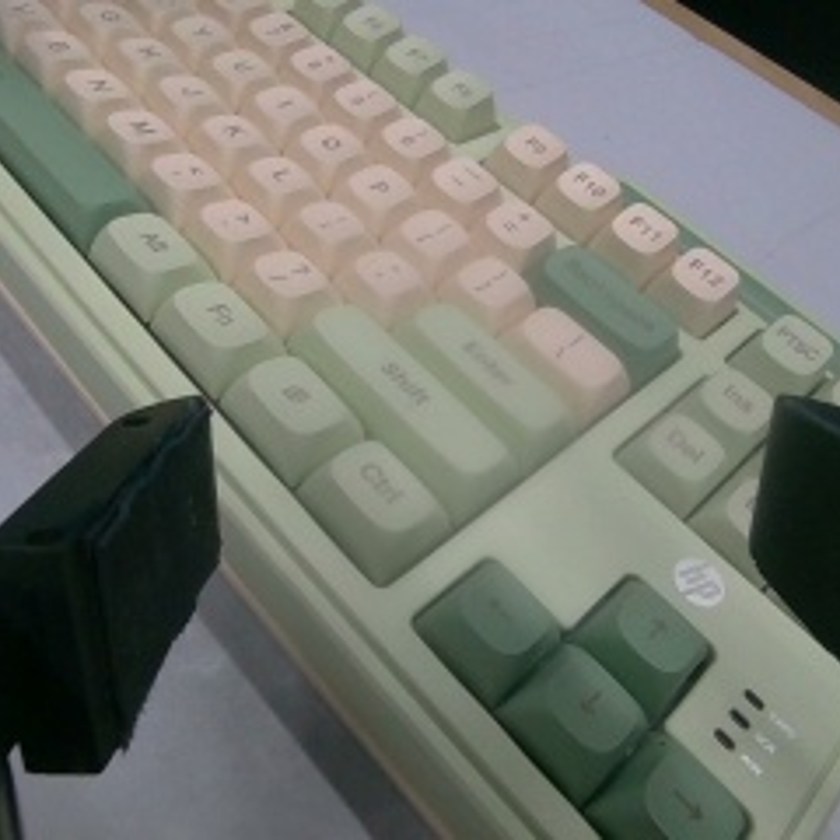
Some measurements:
[INFO] the arrow keys depth (cm): 12
